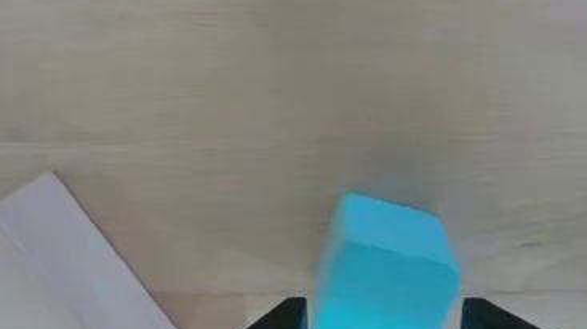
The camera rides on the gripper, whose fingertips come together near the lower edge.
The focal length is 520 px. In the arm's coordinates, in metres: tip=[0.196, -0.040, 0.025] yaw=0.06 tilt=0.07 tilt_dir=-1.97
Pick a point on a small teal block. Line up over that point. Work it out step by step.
Small teal block: pixel (383, 281)
Spot straight below the gripper: (394, 310)
Offset right in the picture ≈ -0.003 m
Offset up in the picture ≈ 0.006 m
Picture right, in the arm's axes = (cos(yaw), sin(yaw)) = (cos(0.06), sin(0.06)) = (0.998, 0.060)
Picture up, in the arm's axes = (-sin(yaw), cos(yaw)) = (-0.060, 0.998)
Move = offset right · picture right + offset up · picture up = -0.003 · (0.998, 0.060) + 0.006 · (-0.060, 0.998) = (-0.003, 0.006) m
New position = tip + move = (0.196, -0.040) + (-0.003, 0.006) = (0.193, -0.034) m
Length of the move = √((-0.003)² + 0.006²) = 0.007 m
Lined up to begin with (within 0.02 m)? 0.007 < 0.02, so yes
